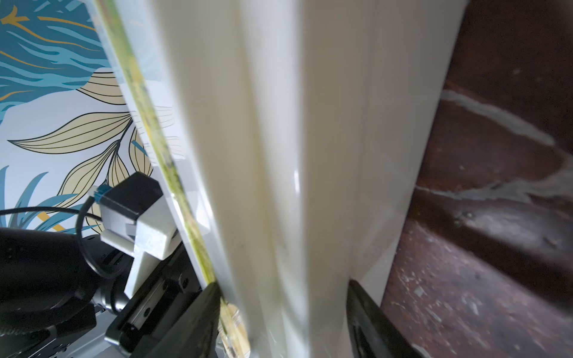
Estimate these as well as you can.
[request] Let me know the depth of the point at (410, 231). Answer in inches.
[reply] 4 inches
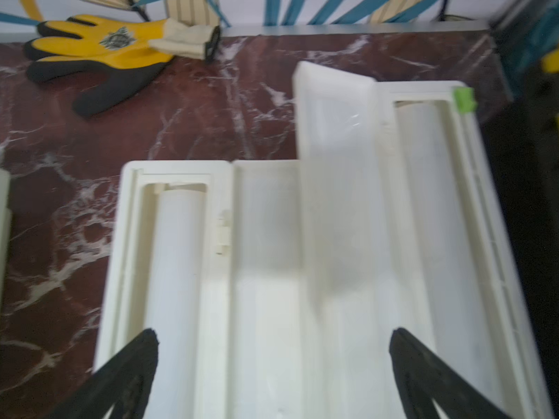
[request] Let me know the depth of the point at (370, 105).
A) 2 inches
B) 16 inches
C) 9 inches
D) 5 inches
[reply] C
